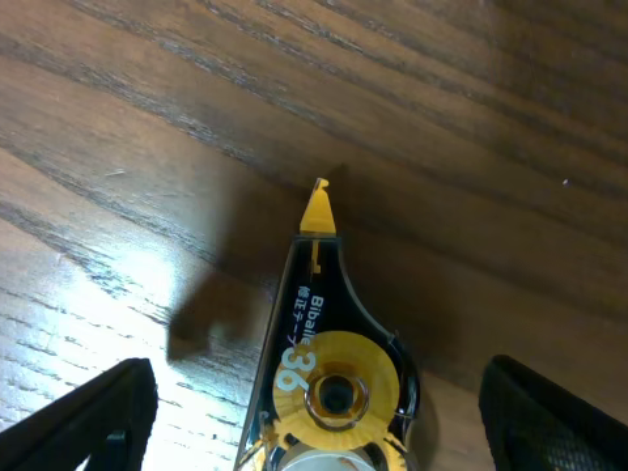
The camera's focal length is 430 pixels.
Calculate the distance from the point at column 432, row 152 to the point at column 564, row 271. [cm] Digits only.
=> 4.5
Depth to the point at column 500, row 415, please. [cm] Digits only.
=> 8.6
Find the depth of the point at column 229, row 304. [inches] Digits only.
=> 4.2
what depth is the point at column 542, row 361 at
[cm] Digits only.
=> 10.8
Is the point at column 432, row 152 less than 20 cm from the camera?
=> yes
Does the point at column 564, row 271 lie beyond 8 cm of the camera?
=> yes
